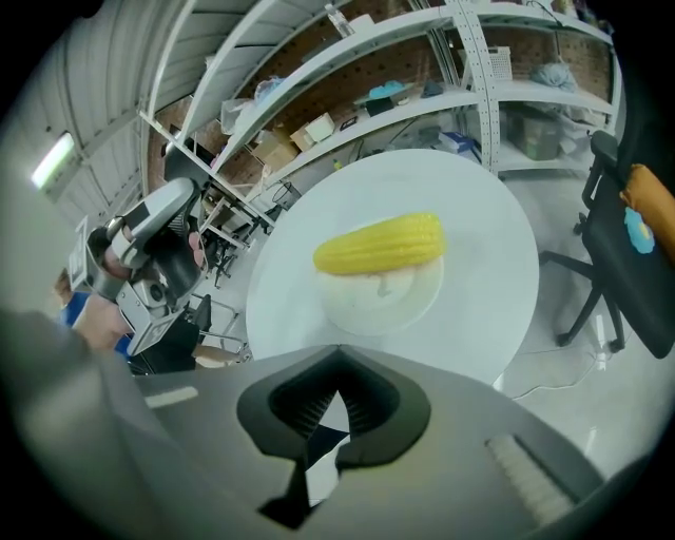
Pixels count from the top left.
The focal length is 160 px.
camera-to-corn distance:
15cm
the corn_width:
5cm
